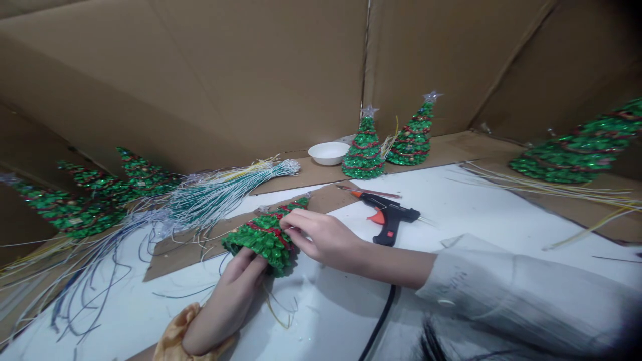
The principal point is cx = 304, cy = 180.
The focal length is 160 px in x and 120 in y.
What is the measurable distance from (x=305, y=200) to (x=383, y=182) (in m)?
0.193

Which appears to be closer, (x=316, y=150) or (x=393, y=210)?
(x=393, y=210)

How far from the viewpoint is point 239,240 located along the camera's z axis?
0.187 m

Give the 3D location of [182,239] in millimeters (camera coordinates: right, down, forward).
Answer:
(-241, 155, 312)

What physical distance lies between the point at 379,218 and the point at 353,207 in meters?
0.055

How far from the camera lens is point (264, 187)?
1.369 feet

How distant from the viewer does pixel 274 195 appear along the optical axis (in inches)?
15.18

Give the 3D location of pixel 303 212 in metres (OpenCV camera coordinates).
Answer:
(-0.002, 0.056, 0.204)

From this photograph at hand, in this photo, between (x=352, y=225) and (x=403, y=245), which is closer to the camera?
(x=403, y=245)

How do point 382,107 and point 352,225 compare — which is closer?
point 352,225

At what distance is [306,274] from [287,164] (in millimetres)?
316

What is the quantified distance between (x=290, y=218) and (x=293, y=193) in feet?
0.623

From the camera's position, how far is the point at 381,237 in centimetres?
23.7

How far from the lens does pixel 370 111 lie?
0.285m

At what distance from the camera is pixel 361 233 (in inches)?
10.40

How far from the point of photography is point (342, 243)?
17.1 cm

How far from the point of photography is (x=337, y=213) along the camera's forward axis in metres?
0.310

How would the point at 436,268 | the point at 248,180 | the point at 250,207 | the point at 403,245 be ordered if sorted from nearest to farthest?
the point at 436,268
the point at 403,245
the point at 250,207
the point at 248,180

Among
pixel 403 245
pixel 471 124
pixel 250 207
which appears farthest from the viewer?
pixel 471 124

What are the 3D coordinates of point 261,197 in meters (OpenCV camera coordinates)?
(-0.105, 0.058, 0.388)

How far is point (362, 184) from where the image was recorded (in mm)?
369

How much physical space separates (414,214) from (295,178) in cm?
27.5

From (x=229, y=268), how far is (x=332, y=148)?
1.322 ft
